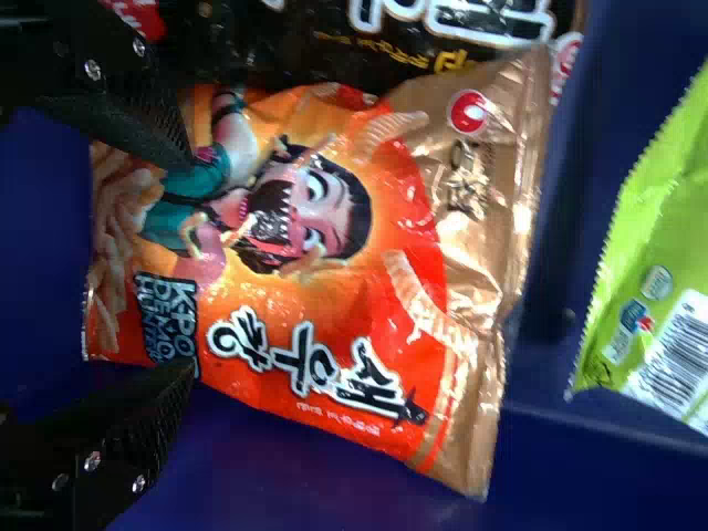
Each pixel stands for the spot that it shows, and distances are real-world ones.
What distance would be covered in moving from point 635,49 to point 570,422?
7.02 inches

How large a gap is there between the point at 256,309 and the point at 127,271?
6.8 centimetres

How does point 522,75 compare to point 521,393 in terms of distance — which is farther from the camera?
point 521,393

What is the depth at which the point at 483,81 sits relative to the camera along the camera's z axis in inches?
6.17

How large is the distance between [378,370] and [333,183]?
0.246 feet

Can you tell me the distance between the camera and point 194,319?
195mm

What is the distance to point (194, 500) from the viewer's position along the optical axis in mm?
170

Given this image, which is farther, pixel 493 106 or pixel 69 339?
pixel 69 339

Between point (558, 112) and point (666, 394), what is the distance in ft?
0.404

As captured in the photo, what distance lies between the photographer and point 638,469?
200 mm

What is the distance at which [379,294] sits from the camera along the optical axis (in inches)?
6.56

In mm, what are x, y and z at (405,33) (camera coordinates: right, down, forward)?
(17, -83, 157)

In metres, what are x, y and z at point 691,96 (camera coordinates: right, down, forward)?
(0.107, -0.054, 0.139)

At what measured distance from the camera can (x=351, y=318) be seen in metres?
0.172

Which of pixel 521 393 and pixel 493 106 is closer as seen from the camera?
pixel 493 106

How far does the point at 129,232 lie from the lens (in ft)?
0.639

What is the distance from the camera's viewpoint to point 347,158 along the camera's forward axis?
159 mm

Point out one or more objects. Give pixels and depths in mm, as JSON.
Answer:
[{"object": "green packet", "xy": [665, 288], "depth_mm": 158}, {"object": "black packet", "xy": [276, 51], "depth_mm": 170}, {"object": "orange snack bag", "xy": [333, 267], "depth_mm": 168}]
